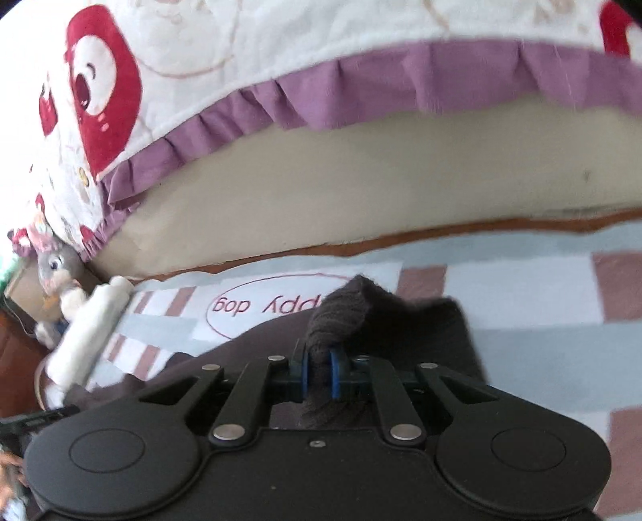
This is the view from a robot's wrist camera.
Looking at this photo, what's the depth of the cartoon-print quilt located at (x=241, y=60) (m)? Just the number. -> 0.195
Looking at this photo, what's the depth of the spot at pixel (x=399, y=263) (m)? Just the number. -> 0.280
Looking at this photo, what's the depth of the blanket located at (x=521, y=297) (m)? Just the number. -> 0.189
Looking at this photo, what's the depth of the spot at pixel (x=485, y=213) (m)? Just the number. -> 0.254
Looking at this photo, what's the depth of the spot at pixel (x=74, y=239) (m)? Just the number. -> 0.709
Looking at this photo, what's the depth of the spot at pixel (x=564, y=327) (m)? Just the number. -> 0.155
